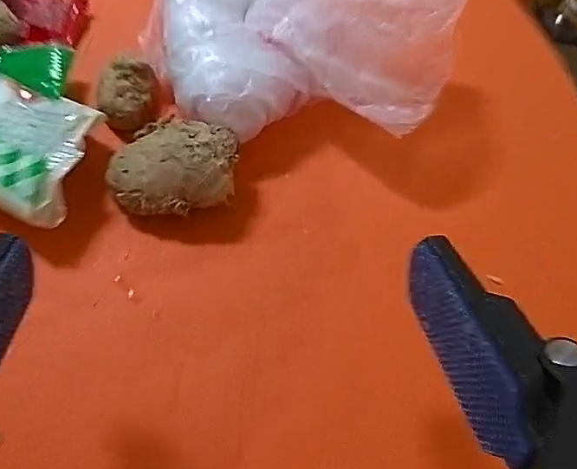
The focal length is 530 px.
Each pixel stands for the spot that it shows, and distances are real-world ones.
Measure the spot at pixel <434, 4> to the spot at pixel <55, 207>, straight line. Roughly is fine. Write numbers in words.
fifteen centimetres

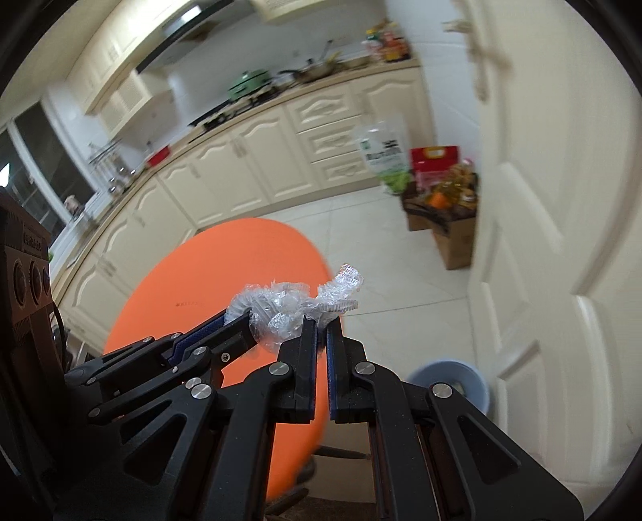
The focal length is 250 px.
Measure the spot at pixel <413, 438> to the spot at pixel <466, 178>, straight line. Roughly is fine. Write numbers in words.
one hundred five centimetres

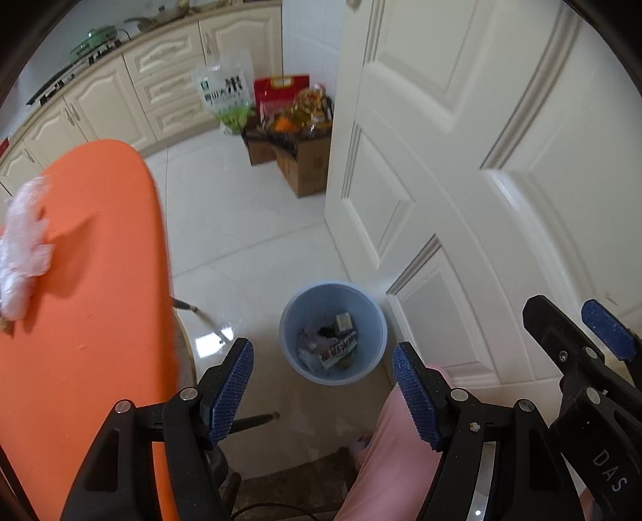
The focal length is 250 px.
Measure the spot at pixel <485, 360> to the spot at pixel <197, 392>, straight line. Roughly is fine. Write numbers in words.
forty-one centimetres

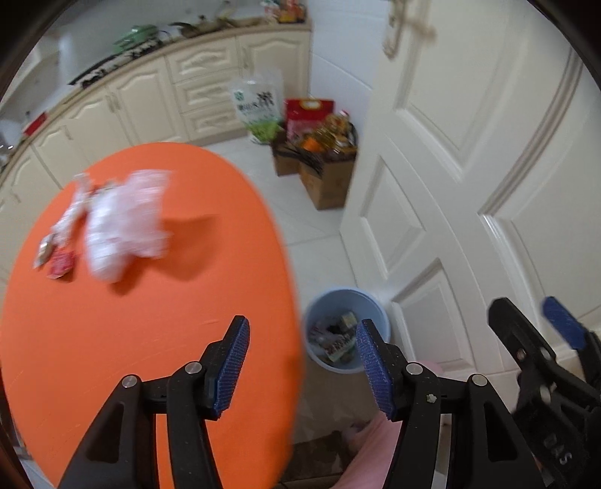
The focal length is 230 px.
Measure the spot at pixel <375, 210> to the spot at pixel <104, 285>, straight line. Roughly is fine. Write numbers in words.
seventy-two centimetres

